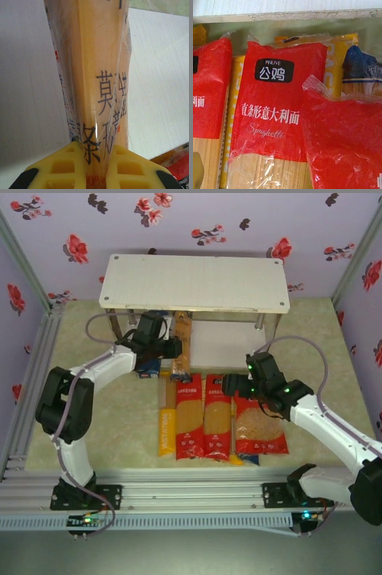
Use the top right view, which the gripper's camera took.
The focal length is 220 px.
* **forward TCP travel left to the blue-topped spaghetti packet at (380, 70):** 4 in
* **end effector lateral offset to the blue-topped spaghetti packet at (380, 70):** right 3 in
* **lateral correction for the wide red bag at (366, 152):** right
